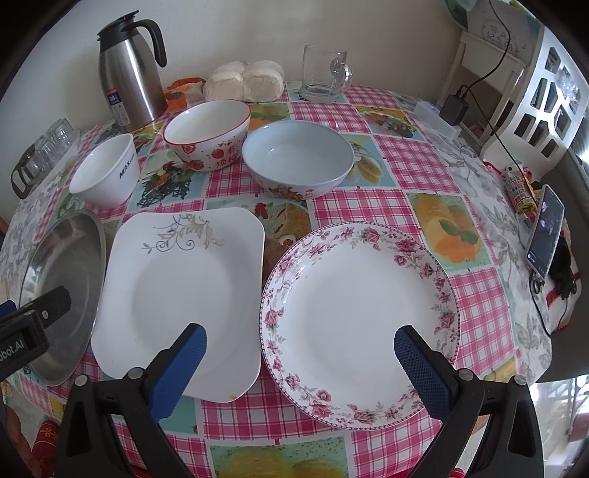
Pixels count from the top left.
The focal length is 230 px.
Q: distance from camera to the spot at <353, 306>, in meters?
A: About 0.194 meters.
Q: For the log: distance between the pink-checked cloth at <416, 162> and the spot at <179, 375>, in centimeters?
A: About 37.9 centimeters.
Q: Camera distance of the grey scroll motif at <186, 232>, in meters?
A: About 0.207 meters.
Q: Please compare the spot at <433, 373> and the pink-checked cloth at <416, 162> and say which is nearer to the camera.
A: The spot at <433, 373>.
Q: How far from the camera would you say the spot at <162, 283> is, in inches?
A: About 7.5 inches.
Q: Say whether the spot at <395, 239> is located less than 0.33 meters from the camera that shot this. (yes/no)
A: Yes.
